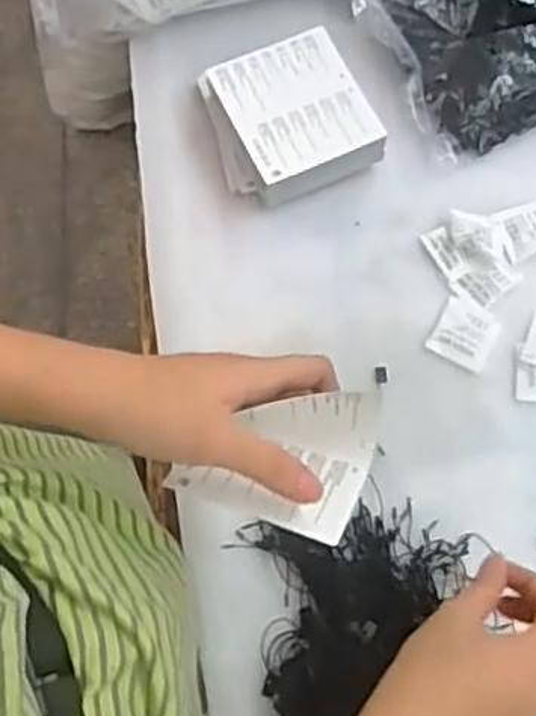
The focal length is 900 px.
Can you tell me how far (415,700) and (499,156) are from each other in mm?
383

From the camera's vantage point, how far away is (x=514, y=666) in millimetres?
421

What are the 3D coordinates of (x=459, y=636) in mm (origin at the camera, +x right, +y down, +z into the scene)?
(92, 133, 431)

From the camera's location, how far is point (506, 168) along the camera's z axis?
626mm

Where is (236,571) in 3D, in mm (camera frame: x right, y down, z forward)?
(-17, 125, 545)

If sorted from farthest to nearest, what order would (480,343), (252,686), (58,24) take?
(58,24) → (480,343) → (252,686)

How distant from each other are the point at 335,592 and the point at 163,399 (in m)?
0.20

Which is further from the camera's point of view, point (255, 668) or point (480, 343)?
point (480, 343)

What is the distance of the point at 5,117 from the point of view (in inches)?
65.19

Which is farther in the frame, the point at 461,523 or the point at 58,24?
the point at 58,24

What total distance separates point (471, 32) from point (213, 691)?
1.485 feet

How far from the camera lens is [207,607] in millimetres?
543

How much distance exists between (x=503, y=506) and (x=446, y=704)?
0.552 ft

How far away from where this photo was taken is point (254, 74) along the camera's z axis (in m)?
0.62

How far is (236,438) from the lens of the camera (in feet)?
1.33

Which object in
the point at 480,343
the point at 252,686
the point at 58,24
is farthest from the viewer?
the point at 58,24

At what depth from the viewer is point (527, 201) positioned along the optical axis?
2.021 ft

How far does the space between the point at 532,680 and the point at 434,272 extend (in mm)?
280

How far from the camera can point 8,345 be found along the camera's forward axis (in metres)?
0.39

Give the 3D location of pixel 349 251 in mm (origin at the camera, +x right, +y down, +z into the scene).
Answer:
(57, -74, 618)

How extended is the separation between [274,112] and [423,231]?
0.13 m

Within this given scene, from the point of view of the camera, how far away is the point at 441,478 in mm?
561
